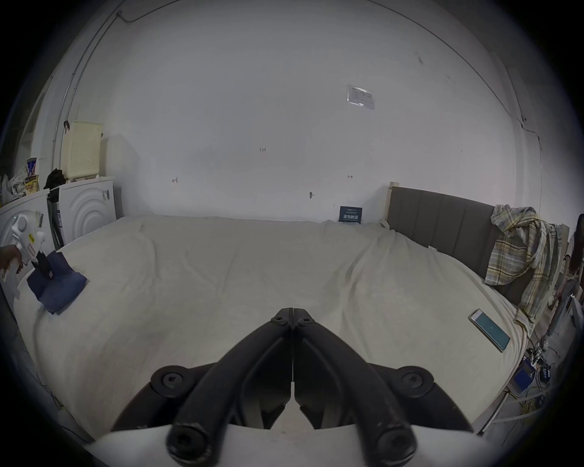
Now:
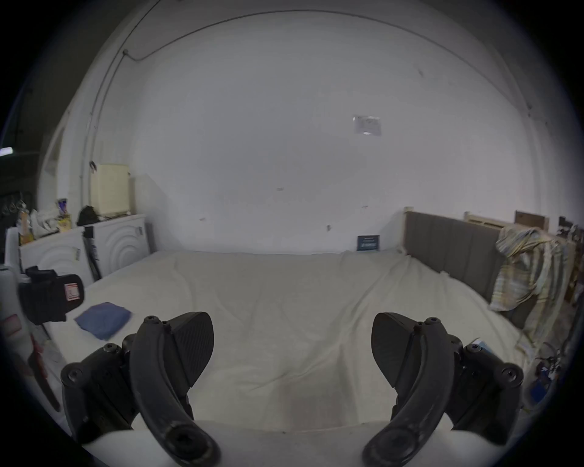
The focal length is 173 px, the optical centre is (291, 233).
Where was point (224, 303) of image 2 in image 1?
[192, 264]
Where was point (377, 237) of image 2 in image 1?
[359, 210]
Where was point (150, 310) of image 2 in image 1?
[107, 274]
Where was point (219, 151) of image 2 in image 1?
[200, 108]
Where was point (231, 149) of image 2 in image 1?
[214, 106]
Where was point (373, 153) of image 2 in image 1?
[363, 126]
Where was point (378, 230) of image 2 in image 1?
[361, 203]
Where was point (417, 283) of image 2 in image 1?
[407, 254]
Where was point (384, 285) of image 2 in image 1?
[374, 252]
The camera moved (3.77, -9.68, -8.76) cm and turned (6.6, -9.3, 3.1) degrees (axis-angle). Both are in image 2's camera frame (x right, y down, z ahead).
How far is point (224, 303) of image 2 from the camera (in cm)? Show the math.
Match in image 1: (192, 264)
Lens distortion: too large to triangulate
Estimated depth ≈ 58.9 cm
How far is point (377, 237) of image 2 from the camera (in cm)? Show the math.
Match in image 1: (359, 210)
Lens distortion: too large to triangulate
Estimated depth ≈ 120.4 cm
